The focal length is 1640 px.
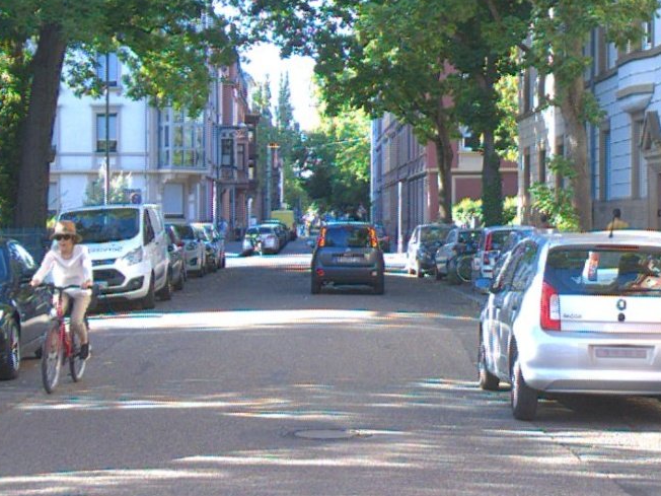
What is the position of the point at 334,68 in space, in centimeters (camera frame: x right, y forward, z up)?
(16, 5941, 619)

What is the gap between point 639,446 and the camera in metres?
11.6

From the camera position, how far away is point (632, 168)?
38.2 meters

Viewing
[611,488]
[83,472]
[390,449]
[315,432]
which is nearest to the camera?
[611,488]

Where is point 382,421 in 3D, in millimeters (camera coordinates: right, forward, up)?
(419, 12944, -1303)

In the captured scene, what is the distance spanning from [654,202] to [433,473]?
2657 centimetres

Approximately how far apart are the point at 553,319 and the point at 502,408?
119cm

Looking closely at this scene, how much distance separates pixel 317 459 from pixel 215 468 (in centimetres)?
73

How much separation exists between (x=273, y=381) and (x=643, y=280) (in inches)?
171

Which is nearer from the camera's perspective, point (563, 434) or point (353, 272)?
point (563, 434)

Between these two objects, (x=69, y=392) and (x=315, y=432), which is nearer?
(x=315, y=432)

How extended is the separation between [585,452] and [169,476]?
3003 millimetres

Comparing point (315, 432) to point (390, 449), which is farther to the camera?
point (315, 432)

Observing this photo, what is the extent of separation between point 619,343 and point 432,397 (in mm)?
2399

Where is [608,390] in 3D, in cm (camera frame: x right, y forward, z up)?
(221, 1294, -108)

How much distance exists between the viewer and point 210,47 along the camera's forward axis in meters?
56.1

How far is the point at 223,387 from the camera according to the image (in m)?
15.6

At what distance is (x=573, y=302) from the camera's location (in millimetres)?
13055

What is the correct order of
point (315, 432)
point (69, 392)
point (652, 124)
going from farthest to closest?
point (652, 124)
point (69, 392)
point (315, 432)

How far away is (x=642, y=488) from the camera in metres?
9.83

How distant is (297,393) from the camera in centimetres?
1507

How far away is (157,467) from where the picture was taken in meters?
10.6

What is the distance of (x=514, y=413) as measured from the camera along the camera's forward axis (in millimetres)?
13624
